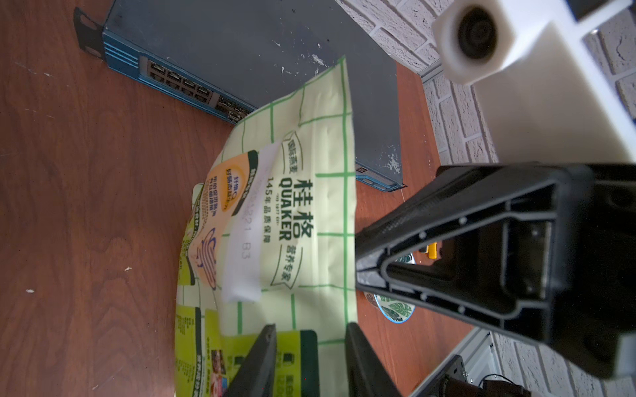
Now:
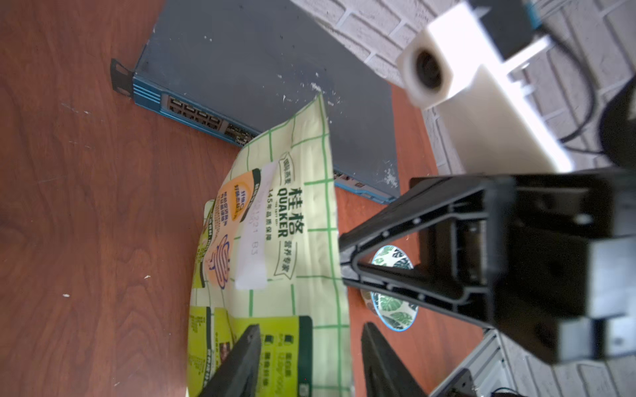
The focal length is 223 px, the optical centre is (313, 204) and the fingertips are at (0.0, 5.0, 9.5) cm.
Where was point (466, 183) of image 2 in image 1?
[530, 175]
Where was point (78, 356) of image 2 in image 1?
[47, 358]
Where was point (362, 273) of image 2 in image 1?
[391, 280]
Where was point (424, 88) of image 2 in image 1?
[466, 58]
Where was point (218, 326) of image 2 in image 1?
[210, 330]
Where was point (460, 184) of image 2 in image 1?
[522, 176]
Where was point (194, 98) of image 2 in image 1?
[179, 64]
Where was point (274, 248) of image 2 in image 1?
[273, 252]
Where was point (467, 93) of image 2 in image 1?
[521, 63]
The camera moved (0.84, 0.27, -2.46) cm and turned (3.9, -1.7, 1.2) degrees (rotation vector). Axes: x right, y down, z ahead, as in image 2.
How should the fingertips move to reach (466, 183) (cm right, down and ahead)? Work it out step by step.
Same point in image 1: (530, 175)
Lens distortion: small
Without the rotation = (530, 175) rotated by (-3.9, 1.7, -1.2) degrees = (541, 185)
Parallax in x = 541 - 466 = 75 px
Pixels from centre = 541 - 313 = 228 px
Depth = (focal length * move right - pixels from centre * move ahead) / parallax = (223 * 0.84 - 228 * (-2.46)) / 75 = (187.32 - (-560.88)) / 75 = 748.2 / 75 = 10.0 cm
Right of the camera = (x - centre x) * depth / focal length = (466 - 313) * 10.0 / 223 = 6.9 cm
Down from the camera = (y - centre y) * depth / focal length = (183 - 204) * 10.0 / 223 = -0.9 cm
Offset = (right, down, depth) - fingertips = (6.9, -0.9, 10.0) - (0.0, 5.0, 9.5) = (6.9, -5.9, 0.5) cm
Between the fingers? no
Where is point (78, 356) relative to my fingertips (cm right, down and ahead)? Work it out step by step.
Same point in image 1: (47, 358)
Lens distortion: small
Without the rotation = (47, 358) rotated by (-3.9, 1.7, -1.2) degrees = (53, 381)
Parallax in x = 53 - 78 = -25 px
Pixels from centre = 53 - 313 = -260 px
Depth = (focal length * move right - pixels from centre * move ahead) / parallax = (223 * 0.84 - (-260) * (-2.46)) / (-25) = (187.32 - 639.6) / (-25) = -452.28 / (-25) = 18.1 cm
Right of the camera ≈ -19.2 cm
Down from the camera ≈ 11.5 cm
Offset = (right, down, depth) - fingertips = (-19.2, 11.5, 18.1) - (0.0, 5.0, 9.5) = (-19.2, 6.5, 8.6) cm
Between the fingers? no
